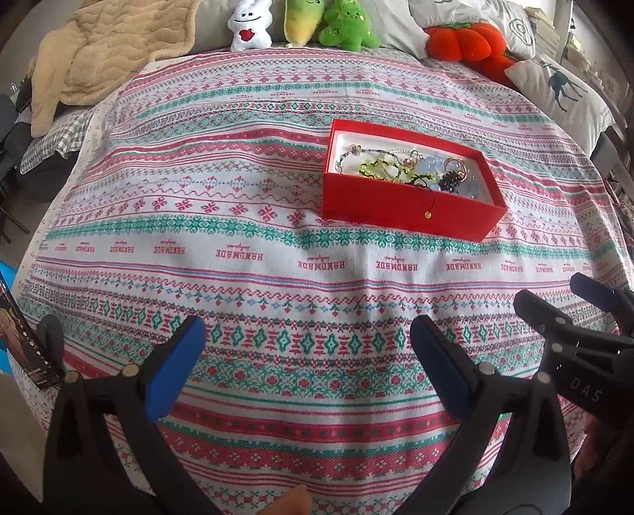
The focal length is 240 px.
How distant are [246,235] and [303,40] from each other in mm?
602

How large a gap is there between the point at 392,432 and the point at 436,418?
0.117 feet

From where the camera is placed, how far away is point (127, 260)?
20.3 centimetres

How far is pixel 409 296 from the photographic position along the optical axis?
193mm

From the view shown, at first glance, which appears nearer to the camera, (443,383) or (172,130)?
(443,383)

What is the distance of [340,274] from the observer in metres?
0.203

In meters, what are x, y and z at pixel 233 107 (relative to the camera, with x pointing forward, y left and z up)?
(0.300, 0.106, 0.207)

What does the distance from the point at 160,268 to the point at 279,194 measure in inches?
5.37

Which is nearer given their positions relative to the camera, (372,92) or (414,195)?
(414,195)

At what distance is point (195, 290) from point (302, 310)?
9.2 centimetres

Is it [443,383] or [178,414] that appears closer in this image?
[443,383]

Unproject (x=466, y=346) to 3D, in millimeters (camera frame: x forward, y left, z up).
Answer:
(160, -134, -81)

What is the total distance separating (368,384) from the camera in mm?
150

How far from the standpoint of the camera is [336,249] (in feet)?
0.690

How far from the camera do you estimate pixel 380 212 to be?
211 millimetres

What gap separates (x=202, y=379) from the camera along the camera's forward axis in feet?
0.484

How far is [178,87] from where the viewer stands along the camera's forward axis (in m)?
0.369

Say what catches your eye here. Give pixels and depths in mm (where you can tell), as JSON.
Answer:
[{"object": "thin bead chain", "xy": [362, 150]}, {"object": "red box", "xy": [404, 206], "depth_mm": 198}, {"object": "gold bead", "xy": [428, 214], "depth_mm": 193}, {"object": "book", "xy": [24, 337]}, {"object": "beige blanket", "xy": [99, 56]}, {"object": "green bead bracelet", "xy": [382, 168]}]
